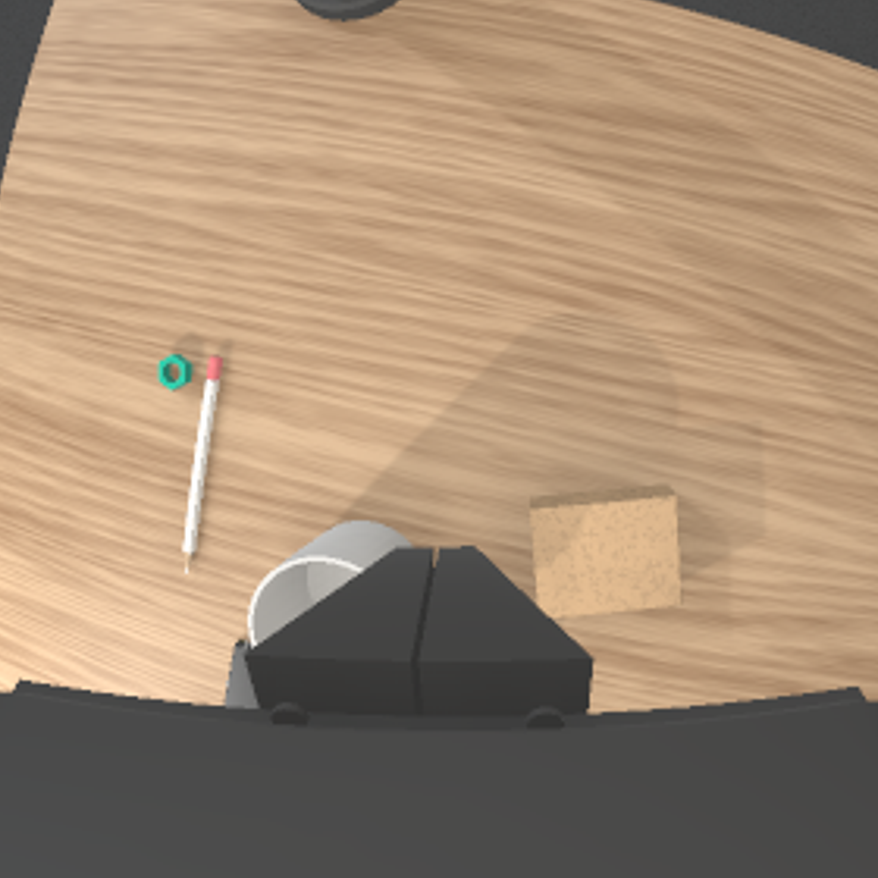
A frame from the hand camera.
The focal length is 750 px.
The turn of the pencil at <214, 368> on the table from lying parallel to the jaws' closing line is 77 deg.
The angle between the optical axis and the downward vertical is 12 deg.
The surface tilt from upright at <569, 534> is 90 deg.
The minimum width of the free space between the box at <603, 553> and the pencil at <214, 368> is 20 centimeters.
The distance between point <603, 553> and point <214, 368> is 25 centimeters.
